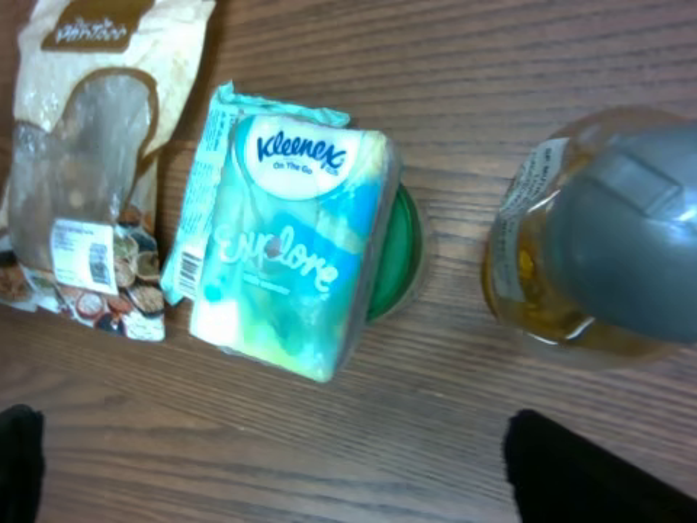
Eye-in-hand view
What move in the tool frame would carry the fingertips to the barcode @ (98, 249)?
Left 0.106 m; down 0.033 m; forward 0.169 m.

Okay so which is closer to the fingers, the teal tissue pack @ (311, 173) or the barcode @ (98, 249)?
The teal tissue pack.

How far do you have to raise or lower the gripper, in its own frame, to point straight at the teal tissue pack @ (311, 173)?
Up 0.036 m.

